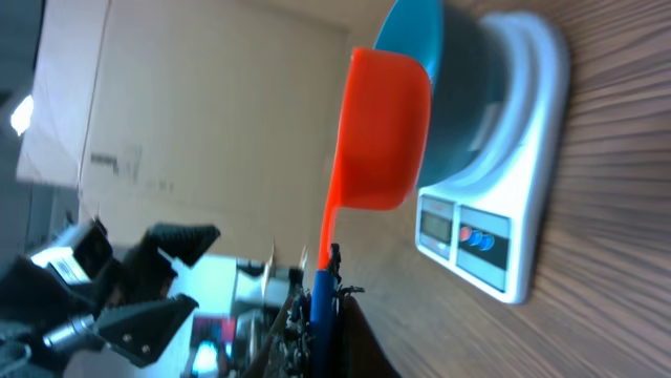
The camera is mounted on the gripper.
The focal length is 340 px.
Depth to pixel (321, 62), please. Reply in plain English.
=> Approximately 101.8 centimetres.
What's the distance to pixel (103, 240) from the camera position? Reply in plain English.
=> 33.4 centimetres or so.
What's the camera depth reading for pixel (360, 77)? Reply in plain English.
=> It's roughly 10.6 centimetres from the lens.
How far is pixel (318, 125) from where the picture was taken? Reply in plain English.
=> Roughly 106.5 centimetres.
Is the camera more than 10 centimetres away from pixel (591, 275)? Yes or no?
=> Yes.
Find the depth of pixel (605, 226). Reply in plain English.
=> Around 19.7 centimetres.
